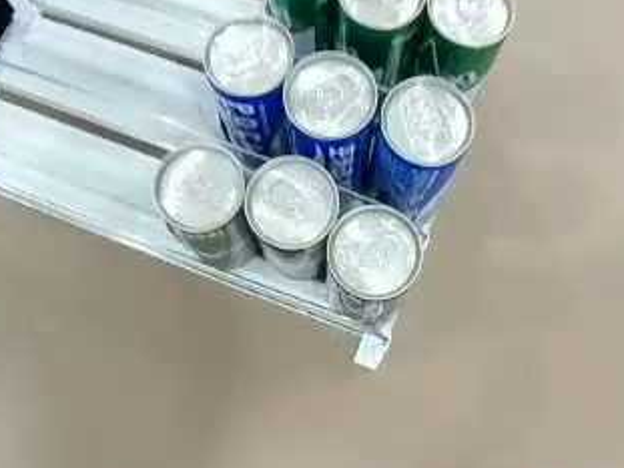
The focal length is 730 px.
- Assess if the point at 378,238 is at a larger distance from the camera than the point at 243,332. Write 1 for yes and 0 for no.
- 0
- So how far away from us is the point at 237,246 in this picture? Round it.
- 45 cm
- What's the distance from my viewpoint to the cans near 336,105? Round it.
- 39 cm
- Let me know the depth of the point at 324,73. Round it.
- 39 cm
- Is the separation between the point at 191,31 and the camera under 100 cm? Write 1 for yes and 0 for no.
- 1
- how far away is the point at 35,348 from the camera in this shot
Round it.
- 50 cm
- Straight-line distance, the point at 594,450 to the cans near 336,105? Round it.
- 31 cm
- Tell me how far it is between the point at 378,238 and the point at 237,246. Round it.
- 10 cm
